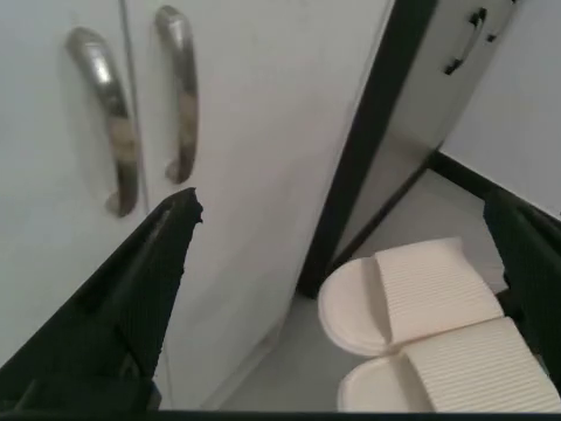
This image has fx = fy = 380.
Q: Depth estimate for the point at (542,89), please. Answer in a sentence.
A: The picture puts the point at (542,89) at a depth of 44.8in.
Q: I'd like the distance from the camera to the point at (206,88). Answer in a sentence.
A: The picture puts the point at (206,88) at a depth of 9.0in.
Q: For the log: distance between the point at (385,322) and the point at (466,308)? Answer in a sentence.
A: distance from the point at (385,322) to the point at (466,308) is roughly 2.5in
